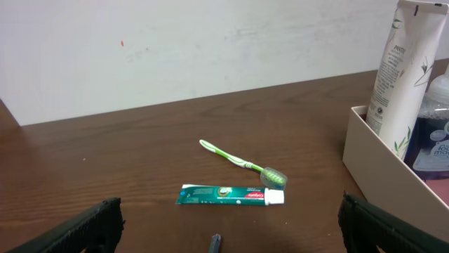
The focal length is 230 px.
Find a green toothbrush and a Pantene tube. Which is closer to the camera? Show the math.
Green toothbrush: pixel (273, 178), depth ≈ 30.7 cm
Pantene tube: pixel (419, 17), depth ≈ 19.9 cm
Comparison: 19.9 < 30.7
Closer: Pantene tube
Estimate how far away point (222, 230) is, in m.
0.273
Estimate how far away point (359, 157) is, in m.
0.286
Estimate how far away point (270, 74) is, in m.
0.600
